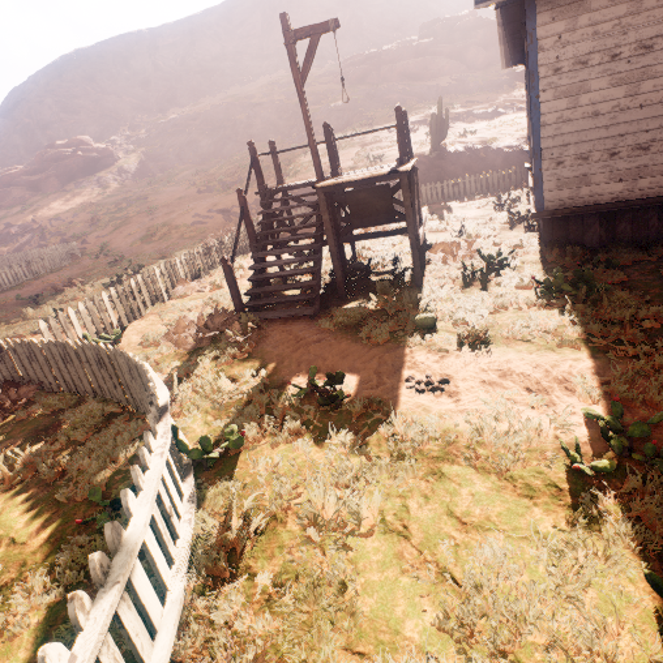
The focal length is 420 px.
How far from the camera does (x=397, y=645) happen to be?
8.57 ft

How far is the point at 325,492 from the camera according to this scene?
3920 mm

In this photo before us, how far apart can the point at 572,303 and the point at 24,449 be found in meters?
8.20

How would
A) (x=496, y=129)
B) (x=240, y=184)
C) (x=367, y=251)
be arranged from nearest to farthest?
(x=367, y=251) < (x=496, y=129) < (x=240, y=184)

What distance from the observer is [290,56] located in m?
7.77

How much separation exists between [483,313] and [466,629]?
4.73 m

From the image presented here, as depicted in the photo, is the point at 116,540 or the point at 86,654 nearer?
the point at 86,654

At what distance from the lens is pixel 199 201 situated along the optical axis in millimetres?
31045

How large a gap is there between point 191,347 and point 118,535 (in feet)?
17.0

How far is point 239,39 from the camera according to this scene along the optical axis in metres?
60.6

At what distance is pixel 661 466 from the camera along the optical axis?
10.7 ft

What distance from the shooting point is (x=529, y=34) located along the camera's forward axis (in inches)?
283

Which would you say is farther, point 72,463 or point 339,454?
point 72,463

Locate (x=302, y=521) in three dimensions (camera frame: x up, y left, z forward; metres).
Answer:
(-1.60, 0.24, 3.71)

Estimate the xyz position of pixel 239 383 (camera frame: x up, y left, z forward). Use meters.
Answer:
(-0.73, 1.34, 6.29)

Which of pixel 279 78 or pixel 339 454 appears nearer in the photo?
pixel 339 454

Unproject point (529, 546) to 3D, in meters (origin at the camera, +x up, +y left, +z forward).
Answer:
(-1.53, -1.43, 3.05)

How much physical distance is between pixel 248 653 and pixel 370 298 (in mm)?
6584

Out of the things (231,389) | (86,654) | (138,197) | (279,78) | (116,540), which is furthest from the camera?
(279,78)

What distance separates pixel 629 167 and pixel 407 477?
761 centimetres

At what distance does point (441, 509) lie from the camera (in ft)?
11.5

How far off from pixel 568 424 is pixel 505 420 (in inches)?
22.4

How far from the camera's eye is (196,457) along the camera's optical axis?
15.3ft
